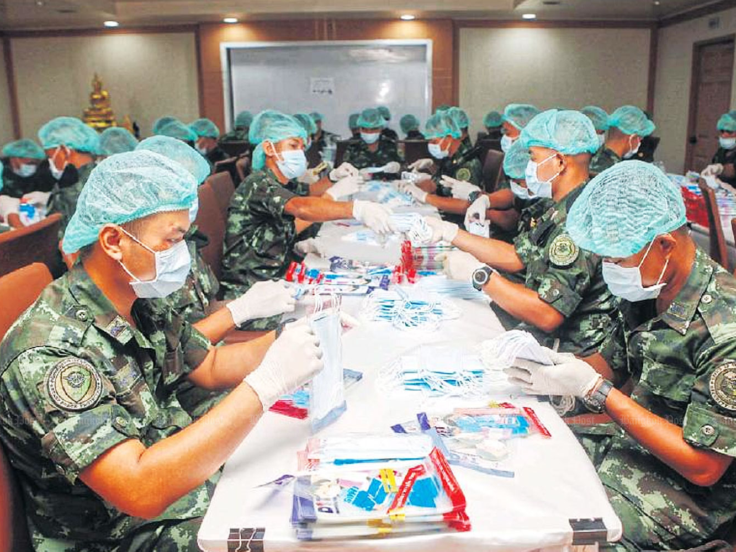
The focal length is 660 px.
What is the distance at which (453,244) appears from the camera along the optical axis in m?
2.57

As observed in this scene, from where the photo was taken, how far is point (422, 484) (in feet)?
3.43

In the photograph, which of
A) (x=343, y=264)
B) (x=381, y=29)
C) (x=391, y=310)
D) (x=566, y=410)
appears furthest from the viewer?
(x=381, y=29)

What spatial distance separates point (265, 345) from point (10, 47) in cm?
932

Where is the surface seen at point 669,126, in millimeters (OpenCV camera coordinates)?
(3896, -1938, 8415)

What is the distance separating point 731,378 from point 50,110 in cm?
984

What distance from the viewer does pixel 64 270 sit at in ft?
9.22

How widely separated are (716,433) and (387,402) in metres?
0.63

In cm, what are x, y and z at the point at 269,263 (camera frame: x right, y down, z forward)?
(-45, -6, 297)

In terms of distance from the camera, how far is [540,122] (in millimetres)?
2203

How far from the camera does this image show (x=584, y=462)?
1.17 metres

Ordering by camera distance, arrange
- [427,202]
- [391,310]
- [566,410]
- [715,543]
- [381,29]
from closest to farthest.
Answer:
[715,543] < [566,410] < [391,310] < [427,202] < [381,29]

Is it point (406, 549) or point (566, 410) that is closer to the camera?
point (406, 549)

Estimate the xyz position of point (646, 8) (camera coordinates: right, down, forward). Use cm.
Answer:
(325, -313, 761)

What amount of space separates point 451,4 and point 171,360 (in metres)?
7.27

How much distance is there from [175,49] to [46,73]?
188 cm

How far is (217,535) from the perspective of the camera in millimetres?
990

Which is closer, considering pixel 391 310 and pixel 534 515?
pixel 534 515

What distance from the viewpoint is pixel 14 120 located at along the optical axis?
9250 mm

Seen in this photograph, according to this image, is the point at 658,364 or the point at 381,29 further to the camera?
the point at 381,29

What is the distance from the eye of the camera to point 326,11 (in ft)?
25.3

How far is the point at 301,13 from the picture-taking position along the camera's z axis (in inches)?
313

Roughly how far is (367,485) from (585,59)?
8882mm
